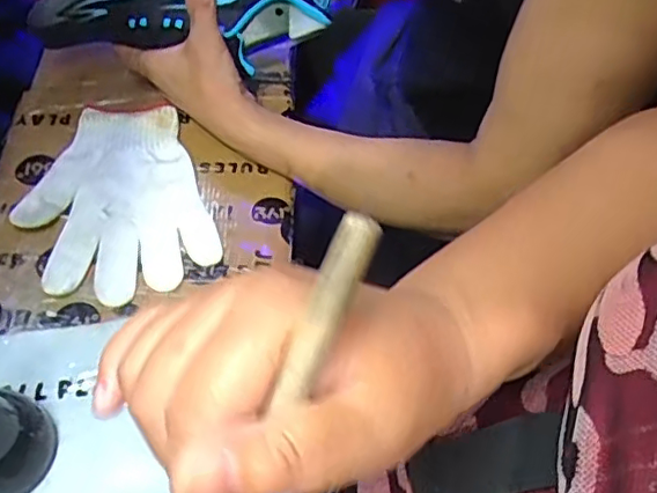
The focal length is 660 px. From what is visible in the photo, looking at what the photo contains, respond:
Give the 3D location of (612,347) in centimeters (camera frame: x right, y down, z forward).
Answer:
(9.5, 3.4, 22.1)

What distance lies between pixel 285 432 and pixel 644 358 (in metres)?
0.114

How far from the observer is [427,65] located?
692mm

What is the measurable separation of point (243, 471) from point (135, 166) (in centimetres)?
44.1

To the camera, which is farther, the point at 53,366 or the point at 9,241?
the point at 9,241

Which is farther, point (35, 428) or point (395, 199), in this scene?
point (395, 199)

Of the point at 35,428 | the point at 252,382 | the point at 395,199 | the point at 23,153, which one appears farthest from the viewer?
the point at 23,153

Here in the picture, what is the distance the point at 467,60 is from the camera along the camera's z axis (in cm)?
59.6

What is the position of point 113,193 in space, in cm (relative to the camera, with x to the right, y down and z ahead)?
(-17.6, -4.3, 54.5)

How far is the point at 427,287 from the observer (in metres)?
0.249

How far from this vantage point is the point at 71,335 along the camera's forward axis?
1.566ft

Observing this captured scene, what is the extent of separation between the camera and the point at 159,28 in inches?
22.24

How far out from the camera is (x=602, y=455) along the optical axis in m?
0.198

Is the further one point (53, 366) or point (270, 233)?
point (270, 233)

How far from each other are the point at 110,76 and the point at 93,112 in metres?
0.055

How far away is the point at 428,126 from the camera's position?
0.745 metres

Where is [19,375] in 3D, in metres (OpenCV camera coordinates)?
(-0.212, 0.089, 0.456)

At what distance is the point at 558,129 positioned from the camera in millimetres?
457

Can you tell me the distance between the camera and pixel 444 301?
24.4cm

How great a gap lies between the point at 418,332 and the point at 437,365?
1.2 centimetres

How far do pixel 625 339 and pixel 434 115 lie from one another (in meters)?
0.534

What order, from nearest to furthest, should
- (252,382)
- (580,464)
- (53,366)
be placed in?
(252,382) < (580,464) < (53,366)

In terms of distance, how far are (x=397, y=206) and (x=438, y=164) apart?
4.5cm
